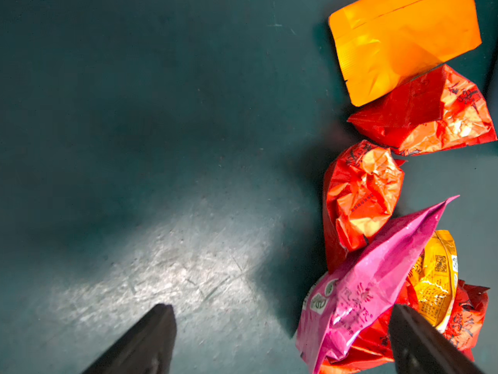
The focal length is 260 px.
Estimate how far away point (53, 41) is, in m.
0.102
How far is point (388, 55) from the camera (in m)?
0.164
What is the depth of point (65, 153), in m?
0.109
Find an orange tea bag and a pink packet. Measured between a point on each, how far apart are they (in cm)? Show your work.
Orange tea bag: at (409, 27), depth ~ 16.5 cm
Pink packet: at (355, 293), depth ~ 14.8 cm
Offset in the image plane ~ 15.6 cm
Depth offset = 16.5 - 14.8 = 1.7 cm
Distance = sqrt(offset in the image plane**2 + depth offset**2) = sqrt(15.6**2 + 1.7**2) = 15.7 cm
